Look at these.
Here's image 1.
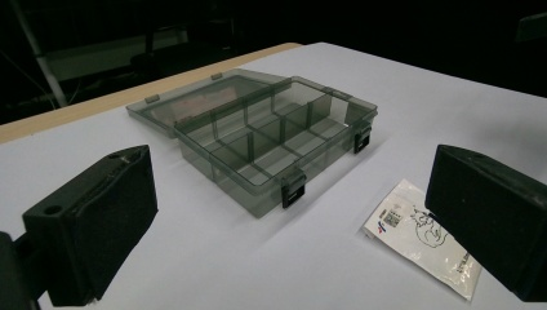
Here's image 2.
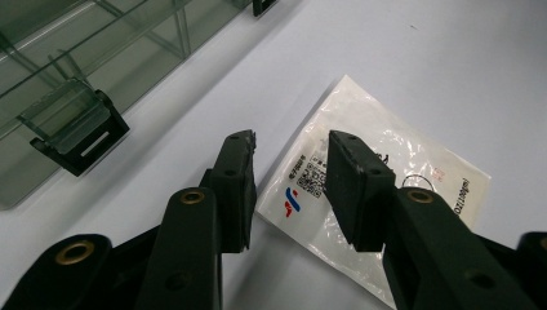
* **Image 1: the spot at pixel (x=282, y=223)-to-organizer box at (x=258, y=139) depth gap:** 2.2in
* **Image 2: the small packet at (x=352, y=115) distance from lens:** 5.2in
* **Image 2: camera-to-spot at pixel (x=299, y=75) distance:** 5.8in
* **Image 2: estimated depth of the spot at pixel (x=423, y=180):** 5.1in
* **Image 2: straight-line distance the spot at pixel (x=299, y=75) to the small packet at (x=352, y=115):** 1.4in
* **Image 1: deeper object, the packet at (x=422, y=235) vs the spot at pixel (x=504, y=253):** the packet at (x=422, y=235)
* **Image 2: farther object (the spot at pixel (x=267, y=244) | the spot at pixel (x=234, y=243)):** the spot at pixel (x=267, y=244)
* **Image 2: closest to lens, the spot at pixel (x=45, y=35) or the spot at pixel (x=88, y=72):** the spot at pixel (x=88, y=72)
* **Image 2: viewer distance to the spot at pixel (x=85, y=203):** 4.2in
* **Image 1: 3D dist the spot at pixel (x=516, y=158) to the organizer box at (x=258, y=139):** 11.8in
